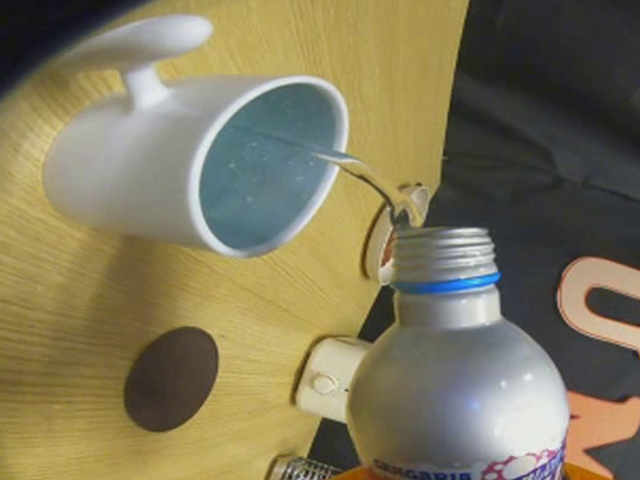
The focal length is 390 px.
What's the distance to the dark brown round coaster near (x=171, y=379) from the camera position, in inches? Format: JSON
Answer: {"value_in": 10}
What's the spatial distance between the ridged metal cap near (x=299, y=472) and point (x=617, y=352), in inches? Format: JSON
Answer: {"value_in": 30}
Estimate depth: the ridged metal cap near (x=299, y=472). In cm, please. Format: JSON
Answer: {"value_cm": 47}
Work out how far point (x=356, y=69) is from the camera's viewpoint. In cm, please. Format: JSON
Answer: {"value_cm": 35}
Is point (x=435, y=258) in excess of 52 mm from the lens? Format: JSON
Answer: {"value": true}
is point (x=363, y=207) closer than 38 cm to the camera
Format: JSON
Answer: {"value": false}
